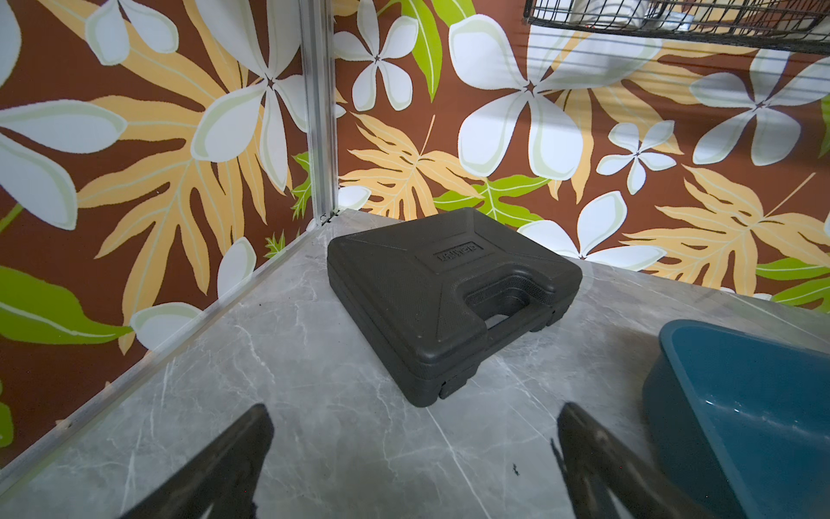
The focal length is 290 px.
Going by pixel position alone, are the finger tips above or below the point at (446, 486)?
above
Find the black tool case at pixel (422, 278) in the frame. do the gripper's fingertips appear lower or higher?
lower
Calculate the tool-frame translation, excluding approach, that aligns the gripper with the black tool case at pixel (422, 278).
9 mm to the right and 53 mm down
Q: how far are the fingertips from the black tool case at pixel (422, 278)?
181 mm
